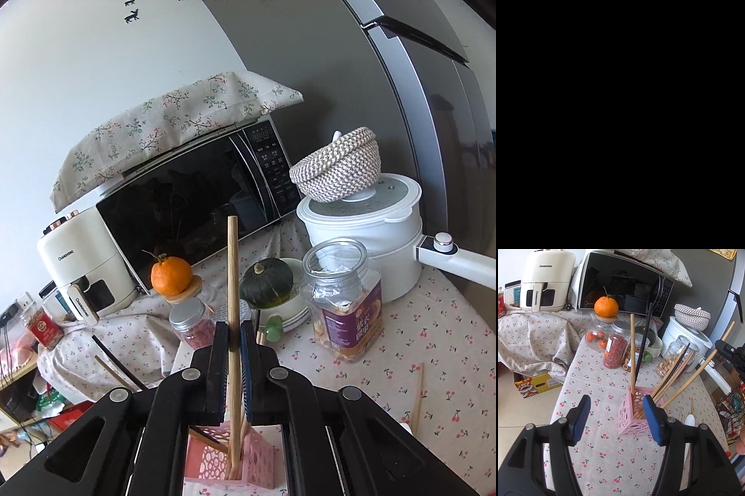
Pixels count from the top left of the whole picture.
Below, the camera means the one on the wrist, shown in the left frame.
Taking depth into account, the white cooker @ (360, 229) and the wooden chopstick @ (232, 275) are 24 cm apart.
In this image, the depth of the white cooker @ (360, 229) is roughly 30 cm.
The range from the camera to the wooden chopstick @ (232, 275) is 13 cm.
